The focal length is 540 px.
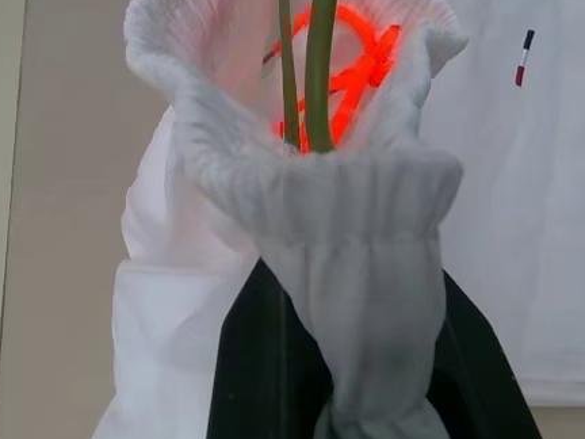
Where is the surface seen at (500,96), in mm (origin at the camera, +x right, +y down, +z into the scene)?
(98, -58, 249)

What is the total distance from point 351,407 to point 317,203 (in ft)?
0.079

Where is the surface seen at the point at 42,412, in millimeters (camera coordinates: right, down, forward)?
(-117, 90, 249)

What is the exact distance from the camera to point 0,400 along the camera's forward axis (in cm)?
26.0

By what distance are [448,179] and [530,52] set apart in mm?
225

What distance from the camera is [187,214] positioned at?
0.184 m

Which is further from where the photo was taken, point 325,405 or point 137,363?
point 137,363

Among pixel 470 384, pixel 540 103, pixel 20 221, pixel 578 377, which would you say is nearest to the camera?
pixel 470 384

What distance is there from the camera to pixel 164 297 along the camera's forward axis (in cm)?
19.9

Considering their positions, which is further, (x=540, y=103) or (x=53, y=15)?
(x=53, y=15)

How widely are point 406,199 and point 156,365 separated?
0.527ft

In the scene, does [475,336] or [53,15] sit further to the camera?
[53,15]

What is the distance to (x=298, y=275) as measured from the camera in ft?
0.208

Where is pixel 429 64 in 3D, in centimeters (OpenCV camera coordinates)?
(2.1, -2.4, 8.1)

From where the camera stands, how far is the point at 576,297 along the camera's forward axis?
20.2 centimetres

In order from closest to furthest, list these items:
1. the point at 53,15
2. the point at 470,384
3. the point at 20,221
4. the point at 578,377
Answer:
1. the point at 470,384
2. the point at 578,377
3. the point at 20,221
4. the point at 53,15

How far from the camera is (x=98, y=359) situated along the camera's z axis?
0.828ft

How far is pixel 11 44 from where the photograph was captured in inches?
16.45

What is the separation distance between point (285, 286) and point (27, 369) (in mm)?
246

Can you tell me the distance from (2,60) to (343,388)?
0.448 meters

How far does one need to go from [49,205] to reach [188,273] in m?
0.165

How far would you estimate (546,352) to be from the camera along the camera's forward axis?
0.196 metres

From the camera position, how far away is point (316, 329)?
0.207 feet
